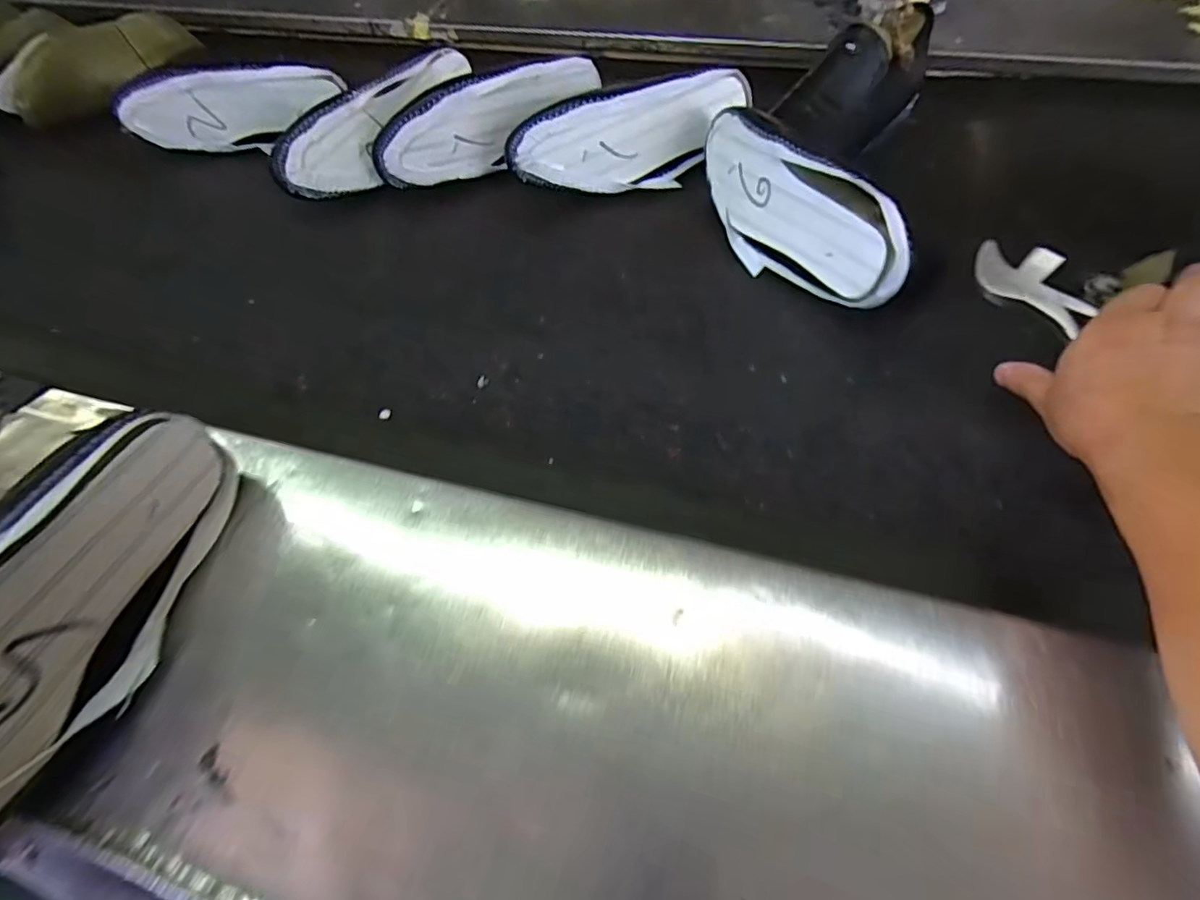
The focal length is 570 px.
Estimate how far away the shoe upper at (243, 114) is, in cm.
69.0
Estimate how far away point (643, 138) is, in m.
0.558
